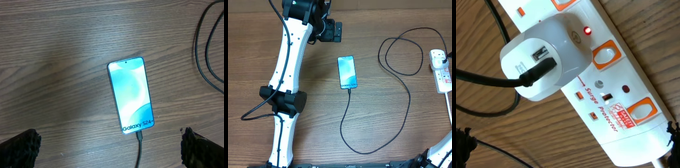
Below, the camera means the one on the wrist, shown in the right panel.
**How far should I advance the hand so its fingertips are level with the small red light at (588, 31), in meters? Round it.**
I'd say 0.08 m.

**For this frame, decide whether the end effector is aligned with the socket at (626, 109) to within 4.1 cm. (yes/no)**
no

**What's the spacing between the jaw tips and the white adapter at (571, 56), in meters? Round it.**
About 0.06 m straight-line.

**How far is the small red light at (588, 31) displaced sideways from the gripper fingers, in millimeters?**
Best guess: 12 mm to the right.

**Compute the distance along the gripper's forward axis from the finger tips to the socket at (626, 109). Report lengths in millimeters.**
70 mm in the pointing direction.

